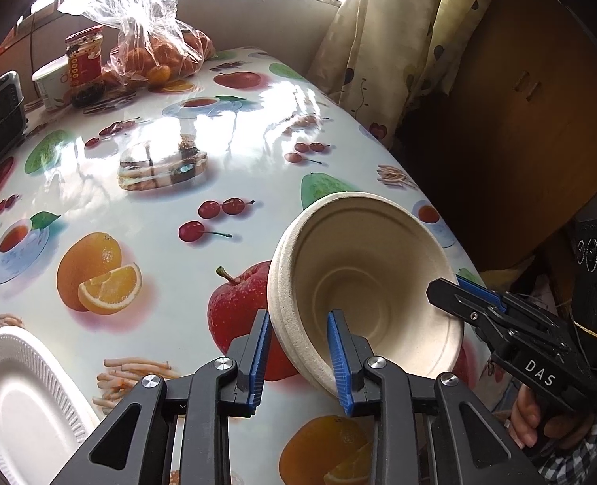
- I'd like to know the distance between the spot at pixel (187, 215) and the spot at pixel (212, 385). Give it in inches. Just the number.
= 5.9
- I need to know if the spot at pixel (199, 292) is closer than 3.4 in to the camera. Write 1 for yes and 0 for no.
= 0
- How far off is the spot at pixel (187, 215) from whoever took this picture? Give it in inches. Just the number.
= 7.2
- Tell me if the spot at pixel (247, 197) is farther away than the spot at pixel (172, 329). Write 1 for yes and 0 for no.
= 1
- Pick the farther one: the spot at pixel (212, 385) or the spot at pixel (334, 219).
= spot at pixel (334, 219)
